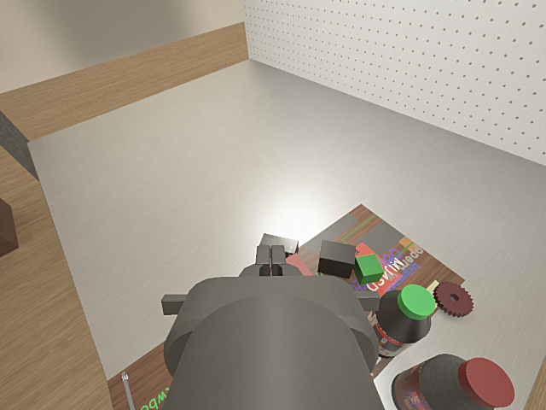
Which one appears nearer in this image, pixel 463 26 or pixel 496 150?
pixel 463 26

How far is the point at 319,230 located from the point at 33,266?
65.58 inches

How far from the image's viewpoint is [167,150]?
66.9 cm

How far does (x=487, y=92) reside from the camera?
1.787 feet

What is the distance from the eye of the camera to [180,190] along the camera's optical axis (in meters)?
0.562

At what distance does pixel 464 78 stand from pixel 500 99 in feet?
0.283

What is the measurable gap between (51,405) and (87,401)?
0.447 feet

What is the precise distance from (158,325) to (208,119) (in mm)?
594

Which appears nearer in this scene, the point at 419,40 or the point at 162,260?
the point at 162,260

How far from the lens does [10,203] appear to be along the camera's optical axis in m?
1.692

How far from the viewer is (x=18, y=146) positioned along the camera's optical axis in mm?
927

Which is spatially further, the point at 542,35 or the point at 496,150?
the point at 496,150

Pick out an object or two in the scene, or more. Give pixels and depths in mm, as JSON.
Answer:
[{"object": "block", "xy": [336, 259], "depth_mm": 370}, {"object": "gear", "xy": [450, 305], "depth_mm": 353}, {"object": "bottle", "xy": [402, 319], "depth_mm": 250}, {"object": "box", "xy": [276, 240], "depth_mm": 415}]

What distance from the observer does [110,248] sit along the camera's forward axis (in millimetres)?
470

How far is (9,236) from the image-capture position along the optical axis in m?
1.424

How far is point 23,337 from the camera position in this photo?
1105mm

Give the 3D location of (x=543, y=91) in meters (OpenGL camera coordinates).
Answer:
(0.523, 0.219, -0.481)

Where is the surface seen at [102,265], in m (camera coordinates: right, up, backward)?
(-0.307, -0.108, -0.448)
